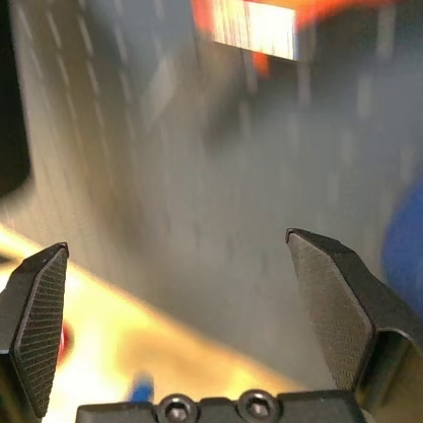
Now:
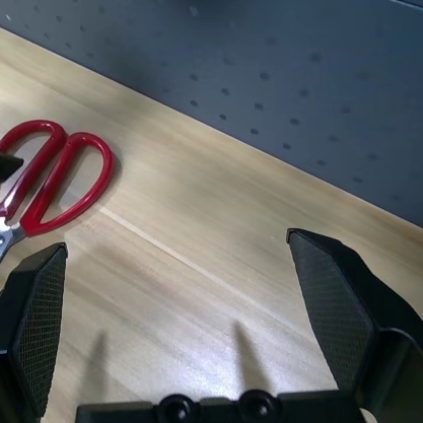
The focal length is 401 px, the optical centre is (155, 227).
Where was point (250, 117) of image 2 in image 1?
[153, 289]
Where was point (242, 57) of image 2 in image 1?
[142, 253]
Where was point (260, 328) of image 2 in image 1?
out of view
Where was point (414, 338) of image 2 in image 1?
on the gripper
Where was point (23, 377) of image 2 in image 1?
on the gripper
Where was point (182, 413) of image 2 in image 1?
on the gripper
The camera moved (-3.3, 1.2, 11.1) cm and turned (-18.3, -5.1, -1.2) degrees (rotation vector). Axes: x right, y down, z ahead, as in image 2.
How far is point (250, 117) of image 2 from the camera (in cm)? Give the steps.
Same point in image 1: (153, 289)
Lens distortion: small
With the camera's turn undone = (153, 289) rotated by (18.3, 5.1, 1.2) degrees = (189, 160)
Shift in x = 189 - 250 = -61 px
Pixels from centre = 189 - 155 = 34 px
Depth = (focal length * move right - pixels from centre * move ahead) / shift = (401 * (-3.3) - 34 * 11.1) / (-61) = (-1323.3 - 377.4) / (-61) = -1700.7 / (-61) = 27.9 cm
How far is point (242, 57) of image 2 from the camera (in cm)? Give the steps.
Same point in image 1: (142, 253)
Lens distortion: small
With the camera's turn undone = (142, 253) rotated by (18.3, 5.1, 1.2) degrees = (179, 123)
Shift in y = 123 - 57 = 66 px
Pixels from centre = 123 - 227 = -104 px
Depth = (focal length * move down - pixels from centre * move ahead) / shift = (401 * 1.2 - (-104) * 11.1) / 66 = (481.2 - (-1154.4)) / 66 = 1635.6 / 66 = 24.8 cm
